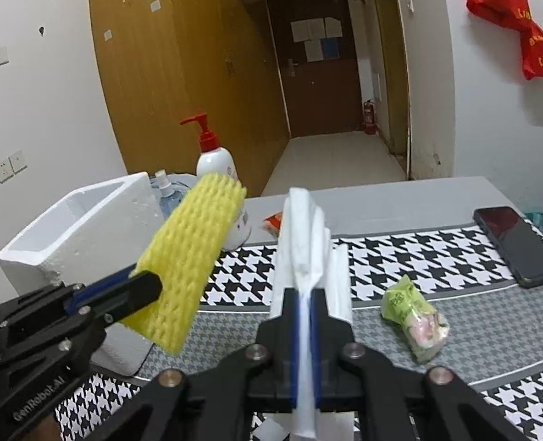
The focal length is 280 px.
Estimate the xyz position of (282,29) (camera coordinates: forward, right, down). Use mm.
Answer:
(3093, 70, -2515)

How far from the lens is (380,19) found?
1962 mm

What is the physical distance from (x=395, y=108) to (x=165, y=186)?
257.4 cm

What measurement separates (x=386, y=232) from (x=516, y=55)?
1271mm

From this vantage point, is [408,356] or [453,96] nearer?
[408,356]

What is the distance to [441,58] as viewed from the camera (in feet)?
3.265

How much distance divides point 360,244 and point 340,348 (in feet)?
0.987

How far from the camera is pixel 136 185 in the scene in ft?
0.941

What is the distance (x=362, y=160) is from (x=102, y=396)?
2790 millimetres

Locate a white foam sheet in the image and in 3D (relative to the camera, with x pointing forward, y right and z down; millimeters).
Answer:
(307,260), at (126, 16, 18)

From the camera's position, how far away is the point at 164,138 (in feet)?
4.809

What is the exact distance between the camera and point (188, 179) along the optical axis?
1.481 m

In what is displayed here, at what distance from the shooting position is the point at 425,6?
96.4 cm

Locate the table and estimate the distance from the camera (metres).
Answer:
(509, 324), 0.188 metres

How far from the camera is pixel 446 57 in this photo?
930 millimetres

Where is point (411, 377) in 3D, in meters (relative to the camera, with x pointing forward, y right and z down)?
(0.064, 0.039, 0.045)

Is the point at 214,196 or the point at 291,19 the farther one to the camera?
the point at 291,19

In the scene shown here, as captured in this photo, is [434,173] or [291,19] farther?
[291,19]

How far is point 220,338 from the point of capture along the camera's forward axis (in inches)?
11.01
